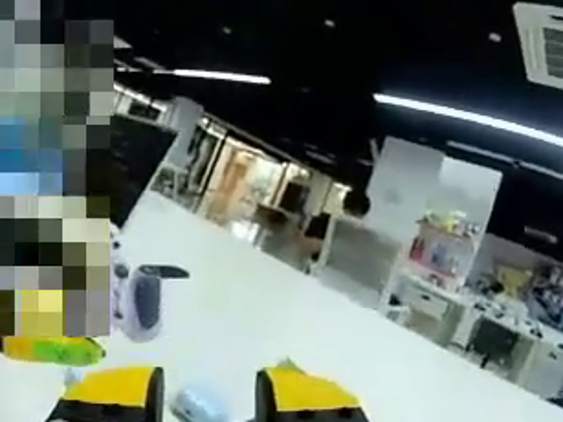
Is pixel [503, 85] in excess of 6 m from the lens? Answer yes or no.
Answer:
no
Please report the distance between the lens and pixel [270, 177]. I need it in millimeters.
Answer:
5183 mm
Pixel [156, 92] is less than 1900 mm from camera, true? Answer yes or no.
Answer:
no
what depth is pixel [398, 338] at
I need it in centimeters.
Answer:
92.6 cm
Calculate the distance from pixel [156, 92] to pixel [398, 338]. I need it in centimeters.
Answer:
478.5 cm
